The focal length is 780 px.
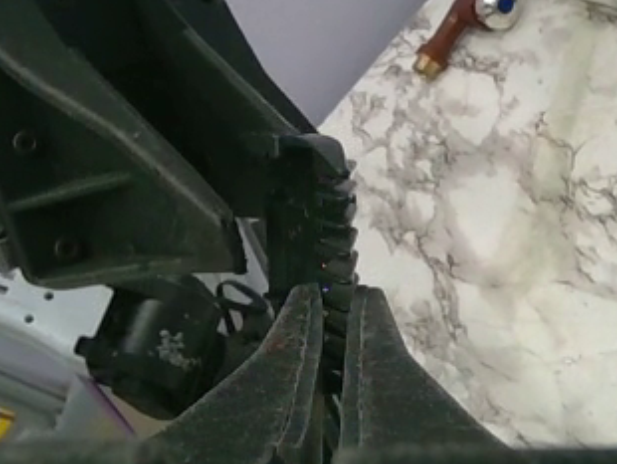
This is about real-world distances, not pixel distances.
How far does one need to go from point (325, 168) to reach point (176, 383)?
0.364 meters

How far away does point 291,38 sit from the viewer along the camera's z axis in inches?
30.63

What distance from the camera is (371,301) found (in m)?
0.131

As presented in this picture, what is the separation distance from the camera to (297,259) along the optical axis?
0.167m

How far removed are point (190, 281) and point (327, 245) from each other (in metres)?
0.383

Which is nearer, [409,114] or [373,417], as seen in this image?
[373,417]

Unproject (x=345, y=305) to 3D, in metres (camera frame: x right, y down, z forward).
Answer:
(0.006, 0.012, 0.132)

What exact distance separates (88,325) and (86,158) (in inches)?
12.92

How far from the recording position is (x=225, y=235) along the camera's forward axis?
16.9 centimetres

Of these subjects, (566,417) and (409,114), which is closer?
(566,417)

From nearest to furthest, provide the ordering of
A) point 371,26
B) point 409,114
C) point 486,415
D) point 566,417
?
point 566,417
point 486,415
point 409,114
point 371,26

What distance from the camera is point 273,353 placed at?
107mm

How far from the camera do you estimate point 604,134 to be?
485 mm

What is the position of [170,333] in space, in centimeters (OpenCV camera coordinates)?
(-8.8, 6.5, 51.4)

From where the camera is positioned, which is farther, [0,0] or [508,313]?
[508,313]

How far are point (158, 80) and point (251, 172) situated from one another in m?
0.044

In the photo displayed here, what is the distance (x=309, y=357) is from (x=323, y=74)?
0.724 meters

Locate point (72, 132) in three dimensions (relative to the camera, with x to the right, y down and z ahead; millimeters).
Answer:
(-60, -25, 203)

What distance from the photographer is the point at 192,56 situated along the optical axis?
0.671 feet

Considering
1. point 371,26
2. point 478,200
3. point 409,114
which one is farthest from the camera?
point 371,26

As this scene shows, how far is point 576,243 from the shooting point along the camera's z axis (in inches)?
18.06

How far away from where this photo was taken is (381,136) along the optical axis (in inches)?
26.74

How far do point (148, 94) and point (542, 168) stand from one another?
1.169 feet
